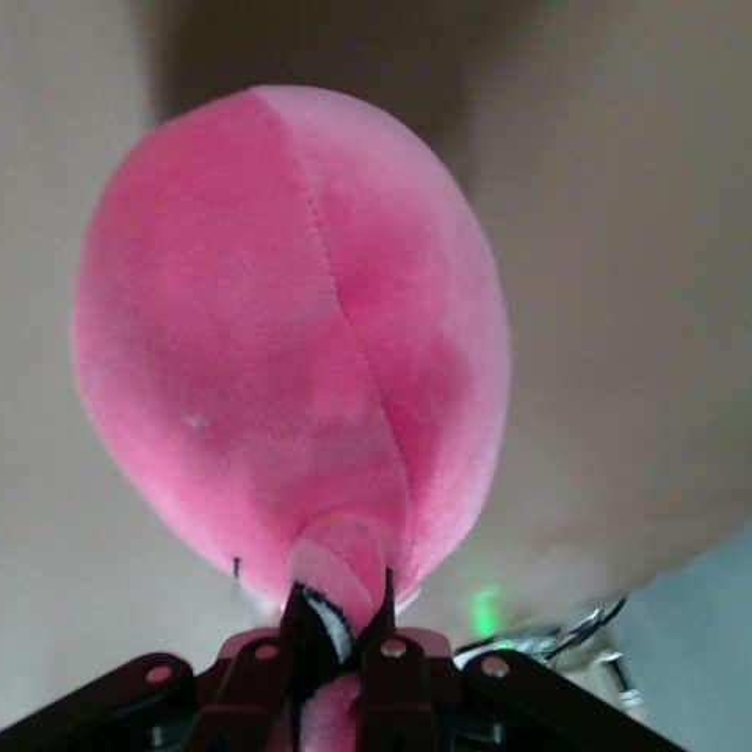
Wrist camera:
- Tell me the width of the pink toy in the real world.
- 143 mm
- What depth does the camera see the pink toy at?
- The pink toy sits about 150 mm away.
